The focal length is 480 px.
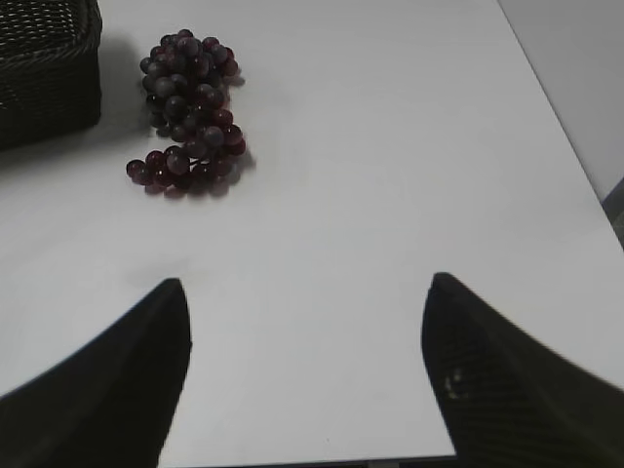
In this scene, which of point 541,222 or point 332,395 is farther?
point 541,222

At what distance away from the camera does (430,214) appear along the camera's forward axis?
415 mm

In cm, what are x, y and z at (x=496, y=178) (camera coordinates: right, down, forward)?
(16.7, -3.4, 44.0)

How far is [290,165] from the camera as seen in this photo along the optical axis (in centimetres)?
44.7

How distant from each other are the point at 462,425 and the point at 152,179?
364 millimetres

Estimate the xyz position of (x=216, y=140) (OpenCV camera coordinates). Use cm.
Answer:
(-8.2, -6.4, 40.4)

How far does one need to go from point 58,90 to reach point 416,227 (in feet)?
1.074

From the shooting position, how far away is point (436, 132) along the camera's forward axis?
47.5cm

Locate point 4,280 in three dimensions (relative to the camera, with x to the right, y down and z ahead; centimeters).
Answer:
(-23.8, 4.9, 37.1)

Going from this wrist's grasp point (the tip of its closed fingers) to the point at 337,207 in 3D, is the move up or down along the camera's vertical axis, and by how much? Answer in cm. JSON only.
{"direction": "up", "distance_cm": 3.3}

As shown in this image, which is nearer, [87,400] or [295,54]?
[87,400]

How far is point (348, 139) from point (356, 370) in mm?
226

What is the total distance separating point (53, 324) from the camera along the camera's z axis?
1.151 ft

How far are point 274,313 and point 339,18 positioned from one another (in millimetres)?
398

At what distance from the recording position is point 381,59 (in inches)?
21.40

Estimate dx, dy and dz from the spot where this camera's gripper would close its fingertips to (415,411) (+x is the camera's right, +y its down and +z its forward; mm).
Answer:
(68, 104, 197)

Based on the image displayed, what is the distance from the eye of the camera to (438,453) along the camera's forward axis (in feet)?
0.998

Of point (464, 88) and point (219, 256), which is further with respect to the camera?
point (464, 88)

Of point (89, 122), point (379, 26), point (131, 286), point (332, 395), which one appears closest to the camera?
point (332, 395)

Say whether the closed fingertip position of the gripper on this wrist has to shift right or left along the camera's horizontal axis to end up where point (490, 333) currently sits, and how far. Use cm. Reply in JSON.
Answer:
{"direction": "right", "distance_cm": 3.4}

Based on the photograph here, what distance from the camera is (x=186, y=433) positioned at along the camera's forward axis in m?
0.309

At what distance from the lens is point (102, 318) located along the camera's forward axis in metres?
0.354

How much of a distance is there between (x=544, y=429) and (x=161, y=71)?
1.455ft

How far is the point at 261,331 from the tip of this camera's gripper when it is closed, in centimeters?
23.8

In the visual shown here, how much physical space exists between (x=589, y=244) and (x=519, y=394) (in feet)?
1.252

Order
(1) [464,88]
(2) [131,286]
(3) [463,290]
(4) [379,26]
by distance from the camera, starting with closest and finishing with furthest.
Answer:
(3) [463,290] < (2) [131,286] < (1) [464,88] < (4) [379,26]

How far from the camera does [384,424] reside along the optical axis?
0.313 m
